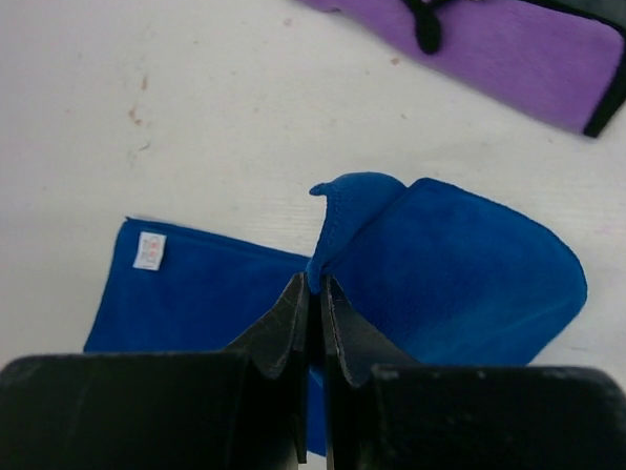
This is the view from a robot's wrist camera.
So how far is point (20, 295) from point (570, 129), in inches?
About 21.9 inches.
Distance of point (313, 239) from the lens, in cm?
That's 34.8 centimeters.
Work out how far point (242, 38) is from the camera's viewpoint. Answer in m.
I'd say 0.385 meters.
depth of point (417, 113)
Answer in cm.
It's roughly 32.5 centimeters from the lens.
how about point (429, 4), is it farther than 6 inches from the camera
yes
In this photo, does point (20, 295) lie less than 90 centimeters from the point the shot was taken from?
yes
